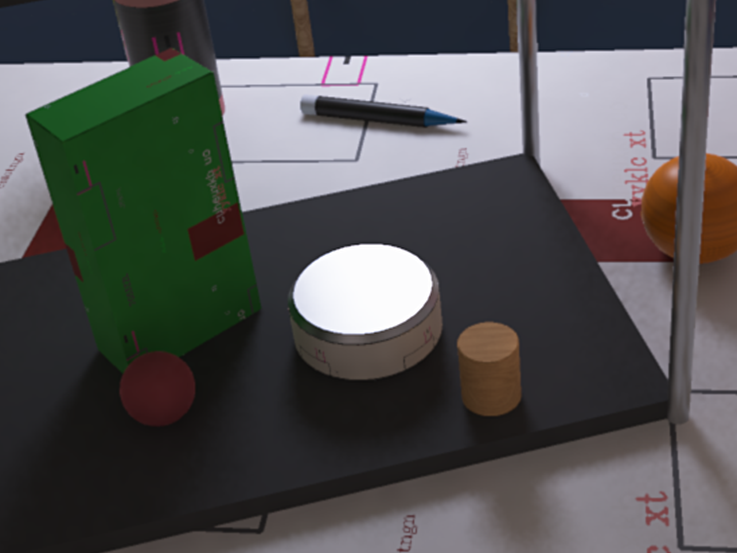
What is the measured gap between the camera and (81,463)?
67.9 centimetres

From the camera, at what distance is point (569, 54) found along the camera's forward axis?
38.83 inches

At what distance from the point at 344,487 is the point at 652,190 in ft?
0.851

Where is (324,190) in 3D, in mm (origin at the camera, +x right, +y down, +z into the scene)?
(-30, -59, 876)

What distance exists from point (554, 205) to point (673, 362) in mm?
190

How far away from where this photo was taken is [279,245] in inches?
31.88

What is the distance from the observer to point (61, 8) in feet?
8.672

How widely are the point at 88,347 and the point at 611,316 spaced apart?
0.304 m

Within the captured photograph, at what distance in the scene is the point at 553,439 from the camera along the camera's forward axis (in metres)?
0.668

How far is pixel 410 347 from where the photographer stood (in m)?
0.694

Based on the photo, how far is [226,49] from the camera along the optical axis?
242.9cm

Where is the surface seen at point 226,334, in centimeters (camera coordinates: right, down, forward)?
(-8.3, 3.4, 74.8)

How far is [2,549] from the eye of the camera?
63.8 centimetres

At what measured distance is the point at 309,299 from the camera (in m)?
0.709

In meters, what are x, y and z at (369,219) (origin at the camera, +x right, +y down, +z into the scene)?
(0.000, -0.036, 0.821)
